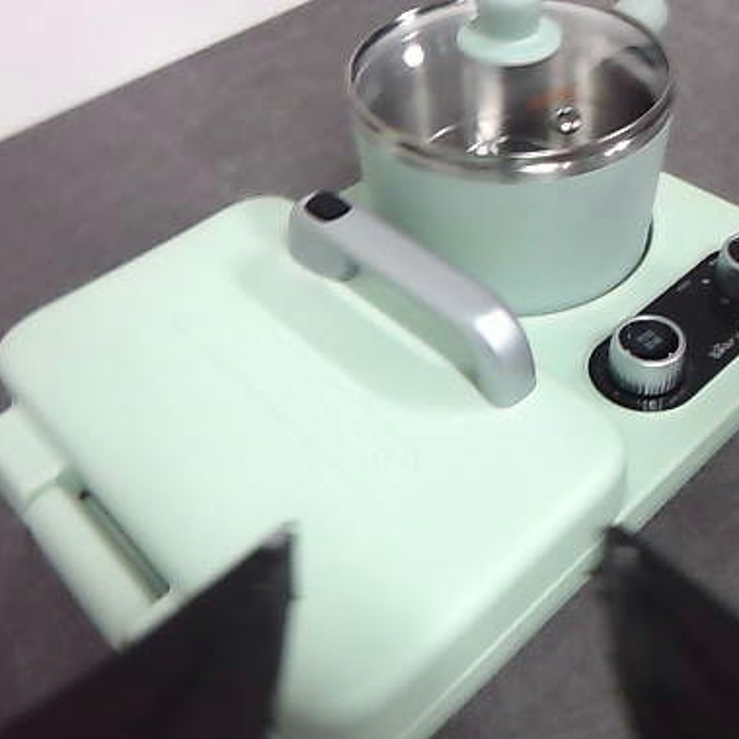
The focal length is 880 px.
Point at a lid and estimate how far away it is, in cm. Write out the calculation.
Position in the image: (507, 80)
Edge pixels: (350, 73), (669, 73)
Apparent size = 669 - 350 = 319 px
True size: about 15.2 cm
Distance from the camera = focal length * true size / apparent size = 880 * 15.2 / 319 = 41.9 cm
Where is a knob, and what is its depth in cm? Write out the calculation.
Position in the image: (648, 344)
Edge pixels: (647, 314), (647, 396)
Apparent size = 396 - 314 = 82 px
True size: about 3.7 cm
Distance from the camera = focal length * true size / apparent size = 880 * 3.7 / 82 = 39.7 cm
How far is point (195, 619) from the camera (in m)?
0.10
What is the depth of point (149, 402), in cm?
37.0
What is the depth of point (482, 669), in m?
0.32
